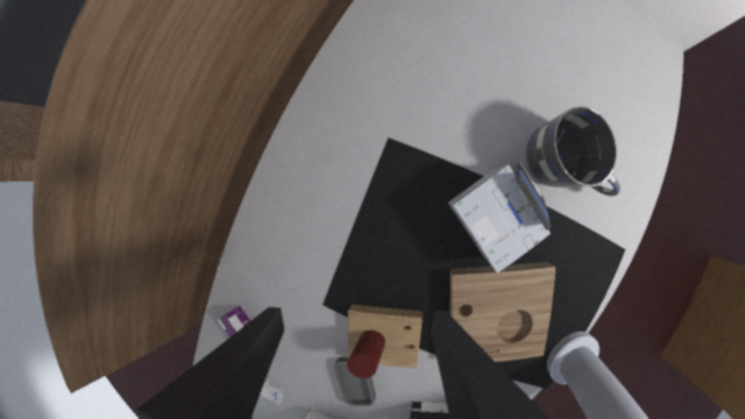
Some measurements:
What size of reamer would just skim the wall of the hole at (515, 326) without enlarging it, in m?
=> 0.05
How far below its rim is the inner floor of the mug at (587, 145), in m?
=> 0.09
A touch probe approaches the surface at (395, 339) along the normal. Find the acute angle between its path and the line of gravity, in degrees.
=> 0
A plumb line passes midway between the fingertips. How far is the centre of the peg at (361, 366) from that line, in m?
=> 0.14
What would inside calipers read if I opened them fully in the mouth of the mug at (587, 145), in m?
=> 0.08
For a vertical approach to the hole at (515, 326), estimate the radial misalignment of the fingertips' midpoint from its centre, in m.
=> 0.19
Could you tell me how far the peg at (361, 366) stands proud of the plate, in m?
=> 0.06
